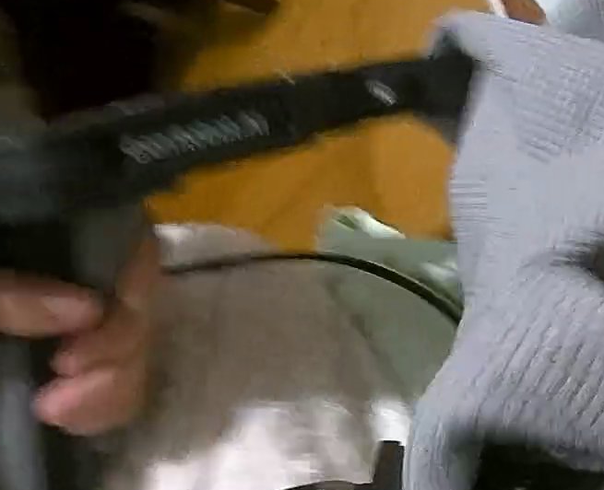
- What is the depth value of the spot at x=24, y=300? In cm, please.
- Around 21.8 cm.
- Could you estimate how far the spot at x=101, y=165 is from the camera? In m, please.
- Around 0.181 m.
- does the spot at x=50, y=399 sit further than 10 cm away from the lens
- Yes.
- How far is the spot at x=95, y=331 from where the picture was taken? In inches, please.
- Around 9.4 in.
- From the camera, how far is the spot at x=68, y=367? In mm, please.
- Around 238 mm.
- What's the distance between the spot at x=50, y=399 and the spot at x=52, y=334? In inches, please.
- Around 1.0 in.
